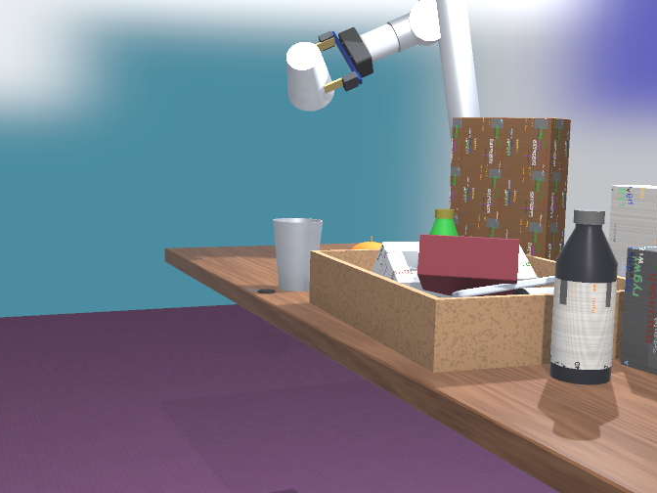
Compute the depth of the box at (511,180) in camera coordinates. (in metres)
1.33

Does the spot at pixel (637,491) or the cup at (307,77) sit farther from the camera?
cup at (307,77)

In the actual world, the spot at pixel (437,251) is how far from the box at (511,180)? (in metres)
0.38

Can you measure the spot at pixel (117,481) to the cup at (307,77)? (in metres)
1.72

